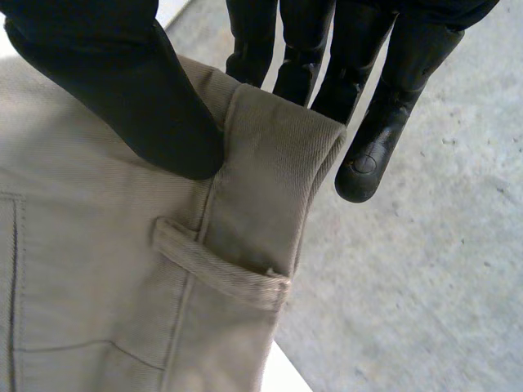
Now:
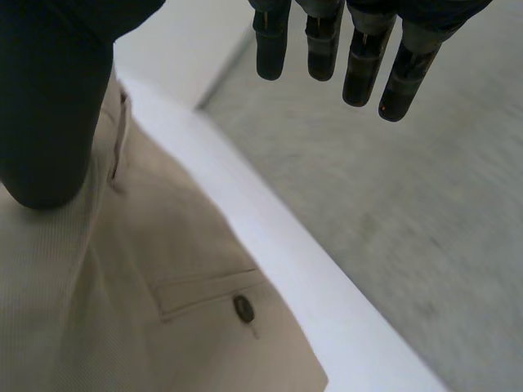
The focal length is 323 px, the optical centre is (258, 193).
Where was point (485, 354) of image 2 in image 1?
[319, 337]
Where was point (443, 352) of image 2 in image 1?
[292, 336]
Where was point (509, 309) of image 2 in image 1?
[337, 304]
